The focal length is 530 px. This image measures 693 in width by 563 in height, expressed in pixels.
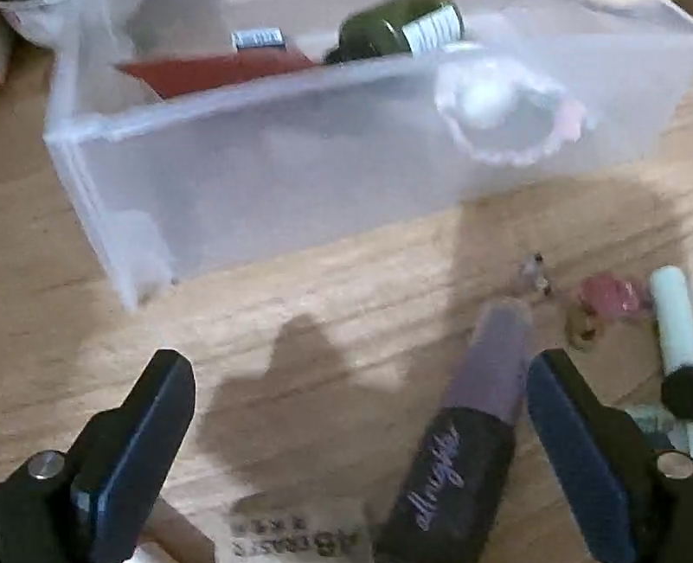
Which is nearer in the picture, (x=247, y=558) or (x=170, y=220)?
(x=247, y=558)

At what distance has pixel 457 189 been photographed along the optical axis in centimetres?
19.9

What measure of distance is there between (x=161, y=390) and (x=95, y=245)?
0.225 feet

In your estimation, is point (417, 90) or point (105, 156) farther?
point (417, 90)

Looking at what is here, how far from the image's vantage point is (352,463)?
149 millimetres

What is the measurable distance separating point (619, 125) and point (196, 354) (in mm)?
195

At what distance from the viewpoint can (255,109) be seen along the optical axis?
130 millimetres

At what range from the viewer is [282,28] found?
275mm

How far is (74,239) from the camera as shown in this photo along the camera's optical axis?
192 mm

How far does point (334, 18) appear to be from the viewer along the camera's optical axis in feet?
0.918

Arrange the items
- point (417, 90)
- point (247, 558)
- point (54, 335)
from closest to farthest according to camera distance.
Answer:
point (247, 558) → point (417, 90) → point (54, 335)

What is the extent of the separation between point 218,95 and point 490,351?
0.102m

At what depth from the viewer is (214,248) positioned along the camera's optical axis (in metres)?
0.175

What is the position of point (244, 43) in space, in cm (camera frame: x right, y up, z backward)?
(-5.5, 12.4, -25.6)

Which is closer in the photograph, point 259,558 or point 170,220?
point 259,558

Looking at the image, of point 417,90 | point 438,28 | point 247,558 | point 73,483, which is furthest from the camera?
point 438,28

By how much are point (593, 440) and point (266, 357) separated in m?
0.111

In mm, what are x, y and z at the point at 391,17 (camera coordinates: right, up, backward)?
(20, 116, -214)

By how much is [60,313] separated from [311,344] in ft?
0.302

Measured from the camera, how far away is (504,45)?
0.144 meters

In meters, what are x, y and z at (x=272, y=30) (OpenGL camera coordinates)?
(-0.041, 0.136, -0.266)

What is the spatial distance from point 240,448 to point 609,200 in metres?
0.183

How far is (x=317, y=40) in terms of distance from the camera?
27.8 centimetres
